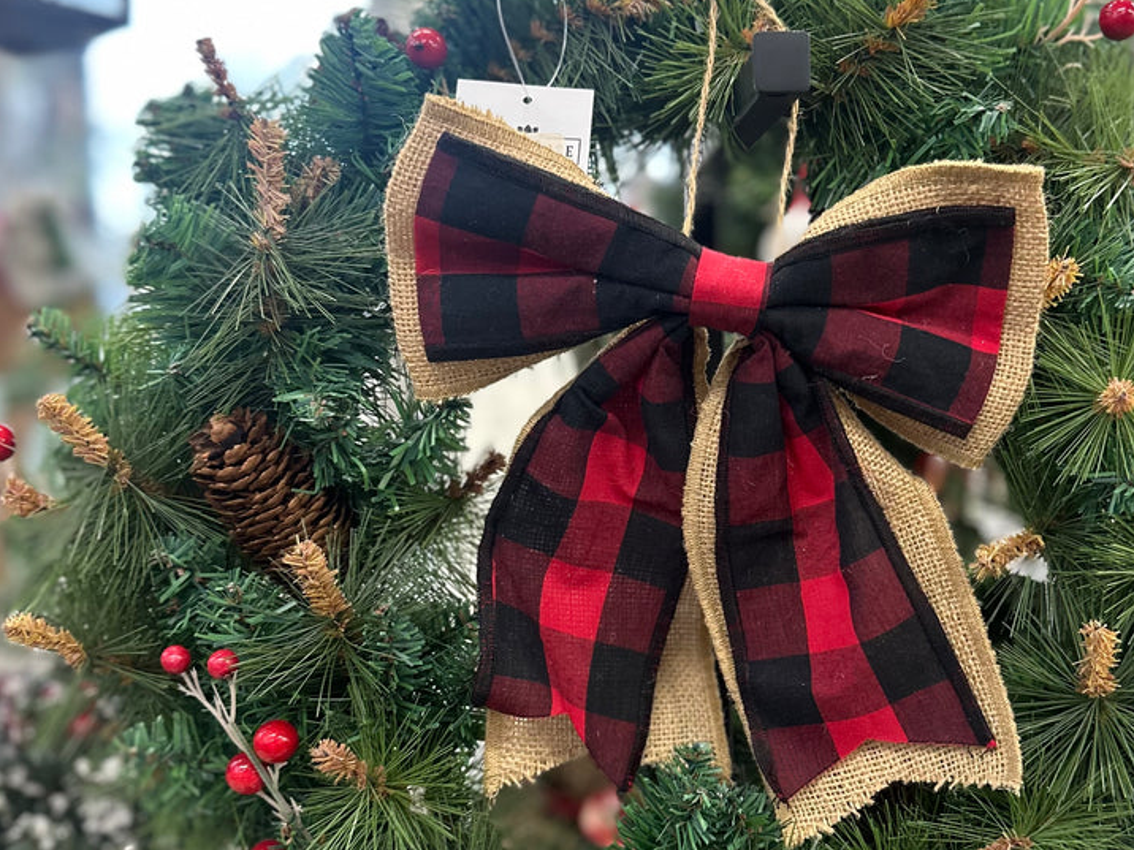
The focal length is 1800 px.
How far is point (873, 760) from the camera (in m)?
0.683
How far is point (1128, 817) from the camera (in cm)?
70.6
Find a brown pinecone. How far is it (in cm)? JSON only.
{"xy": [262, 486], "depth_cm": 69.8}
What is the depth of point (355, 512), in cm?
72.5
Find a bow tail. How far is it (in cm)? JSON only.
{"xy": [835, 600], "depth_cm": 68.7}
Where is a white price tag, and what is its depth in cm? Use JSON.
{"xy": [537, 111], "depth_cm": 71.8}
